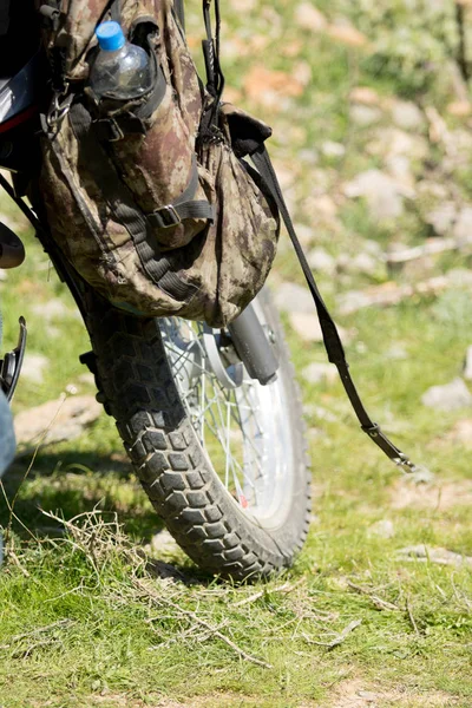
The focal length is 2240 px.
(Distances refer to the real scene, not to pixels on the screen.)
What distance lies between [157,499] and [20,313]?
5.62 metres

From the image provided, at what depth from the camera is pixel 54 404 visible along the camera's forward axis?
9.65 m

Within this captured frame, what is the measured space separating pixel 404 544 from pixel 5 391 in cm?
230

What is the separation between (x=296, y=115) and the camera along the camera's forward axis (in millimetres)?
16187

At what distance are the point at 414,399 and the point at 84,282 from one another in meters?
5.12

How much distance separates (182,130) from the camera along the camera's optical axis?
5.44m

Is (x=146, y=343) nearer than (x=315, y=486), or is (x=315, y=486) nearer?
(x=146, y=343)

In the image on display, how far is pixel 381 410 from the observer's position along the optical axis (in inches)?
421

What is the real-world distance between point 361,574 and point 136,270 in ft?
6.12

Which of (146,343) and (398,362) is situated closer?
(146,343)

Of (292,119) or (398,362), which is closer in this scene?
(398,362)

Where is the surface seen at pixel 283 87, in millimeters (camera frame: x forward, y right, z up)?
(16250, 347, 1934)

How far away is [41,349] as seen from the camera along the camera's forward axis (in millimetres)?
11320

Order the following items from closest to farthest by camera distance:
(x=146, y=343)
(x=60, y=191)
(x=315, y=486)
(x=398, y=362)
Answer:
(x=60, y=191) < (x=146, y=343) < (x=315, y=486) < (x=398, y=362)

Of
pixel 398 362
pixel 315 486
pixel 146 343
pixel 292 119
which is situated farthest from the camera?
pixel 292 119

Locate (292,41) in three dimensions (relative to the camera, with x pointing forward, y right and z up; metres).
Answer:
(17.47, 0.44, 2.44)

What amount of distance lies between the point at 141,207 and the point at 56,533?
6.41 ft

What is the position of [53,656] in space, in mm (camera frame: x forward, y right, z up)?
(5633, -459, -763)

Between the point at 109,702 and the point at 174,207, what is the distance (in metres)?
1.20

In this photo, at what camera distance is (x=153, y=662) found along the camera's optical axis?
5.65 m

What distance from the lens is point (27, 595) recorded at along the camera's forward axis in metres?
6.16

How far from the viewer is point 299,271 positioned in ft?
43.7

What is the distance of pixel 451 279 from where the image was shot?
43.7 ft
